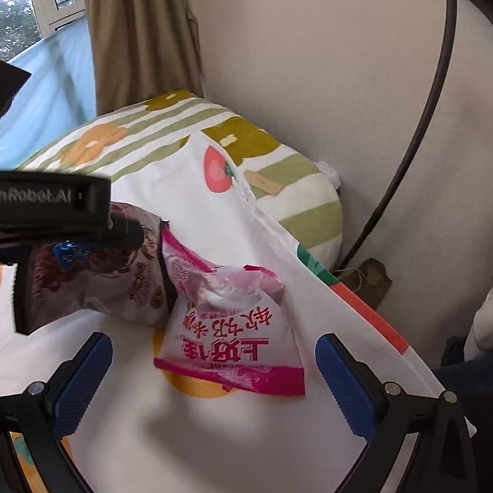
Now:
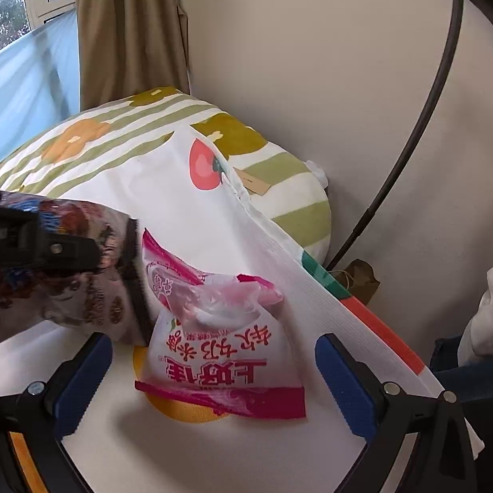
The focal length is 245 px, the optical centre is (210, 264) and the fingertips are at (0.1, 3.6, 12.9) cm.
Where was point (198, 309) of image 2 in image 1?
[209, 292]
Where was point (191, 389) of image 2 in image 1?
[203, 367]
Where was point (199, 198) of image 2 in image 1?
[212, 200]
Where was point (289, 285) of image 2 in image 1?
[288, 274]
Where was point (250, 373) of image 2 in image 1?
[254, 351]
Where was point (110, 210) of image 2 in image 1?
[137, 208]
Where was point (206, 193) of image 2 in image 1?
[219, 195]
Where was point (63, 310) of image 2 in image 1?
[103, 294]
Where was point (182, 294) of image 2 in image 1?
[197, 280]
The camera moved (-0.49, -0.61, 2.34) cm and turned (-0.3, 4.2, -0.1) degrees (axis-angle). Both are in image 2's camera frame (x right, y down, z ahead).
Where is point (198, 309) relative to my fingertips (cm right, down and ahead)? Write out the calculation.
In image 1: (209, 292)
Lens distortion: small
Corrected for the turn = (209, 292) rotated by (0.3, -4.2, 0.1) degrees = (191, 291)
Parallax in y = 291 - 309 = -18 px
Pixels from centre = 291 - 264 = 27 px
Depth = (focal length * move down - pixels from centre * move ahead) / parallax = (245 * (-0.61) - 27 * 2.34) / (-18) = (-149.45 - 63.18) / (-18) = -212.63 / (-18) = 11.8 cm
Right of the camera = (x - centre x) * depth / focal length = (198 - 210) * 11.8 / 245 = -0.6 cm
Down from the camera = (y - centre y) * depth / focal length = (309 - 264) * 11.8 / 245 = 2.2 cm
From the fingertips = (right, down, depth) - fingertips = (-0.6, 2.2, 11.8) - (0.1, 3.6, 12.9) = (-0.7, -1.4, -1.1) cm
Between the fingers? maybe
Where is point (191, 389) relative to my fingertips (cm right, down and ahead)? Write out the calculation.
In image 1: (203, 367)
Lens distortion: too large to triangulate
Estimated depth ~ 12.9 cm
Right of the camera ~ -1.1 cm
Down from the camera ~ 7.3 cm
From the fingertips = (right, down, depth) - fingertips = (-1.1, 7.3, 12.9) - (0.1, 3.6, 12.9) = (-1.2, 3.7, 0.0) cm
Between the fingers? no
